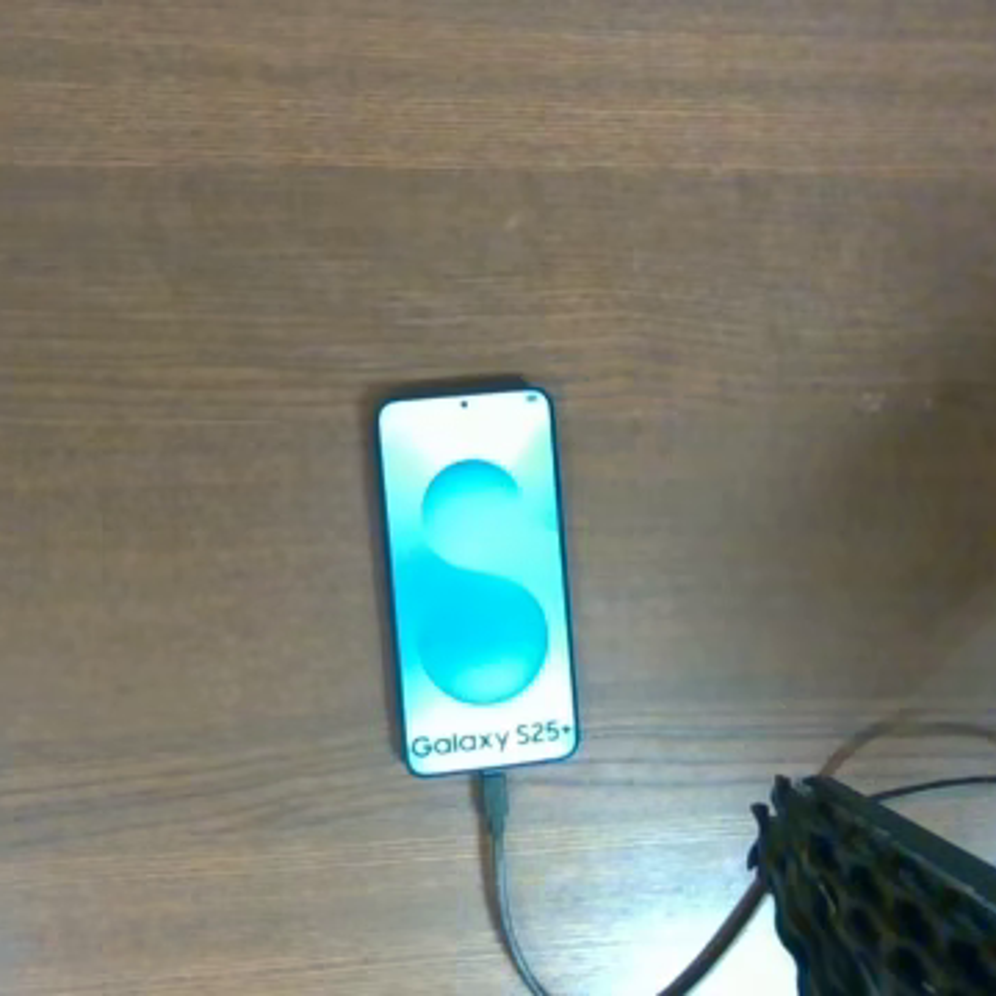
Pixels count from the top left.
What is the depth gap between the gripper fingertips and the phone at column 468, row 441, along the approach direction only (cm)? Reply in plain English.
About 27.5 cm along the axis.
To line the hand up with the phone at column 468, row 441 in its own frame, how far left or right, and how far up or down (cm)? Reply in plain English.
The gripper should go 4.1 cm to the right and 7.0 cm down.
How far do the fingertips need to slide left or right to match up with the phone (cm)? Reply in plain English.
Close to 4.1 cm to the right.
